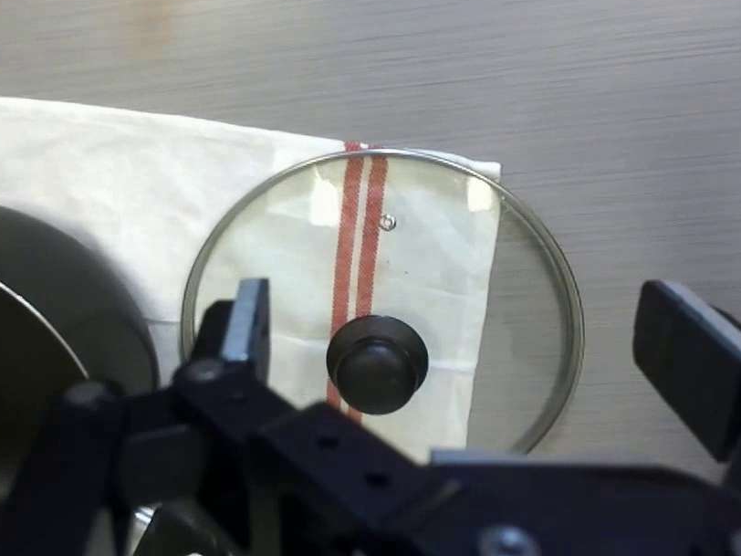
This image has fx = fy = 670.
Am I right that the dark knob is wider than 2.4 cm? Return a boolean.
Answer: True
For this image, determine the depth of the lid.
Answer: Around 41.6 cm.
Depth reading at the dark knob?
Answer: Around 36.9 cm.
